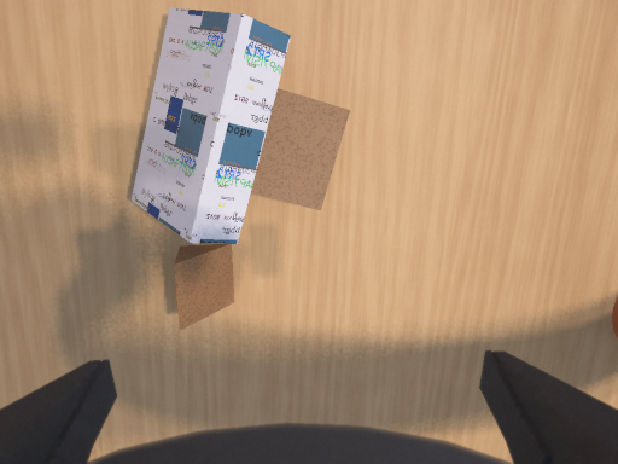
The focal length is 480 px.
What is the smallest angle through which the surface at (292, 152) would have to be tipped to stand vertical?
Around 90 degrees
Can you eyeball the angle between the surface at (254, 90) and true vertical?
Around 56 degrees
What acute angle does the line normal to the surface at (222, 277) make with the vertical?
Around 47 degrees
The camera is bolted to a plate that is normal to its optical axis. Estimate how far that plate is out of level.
Around 19 degrees
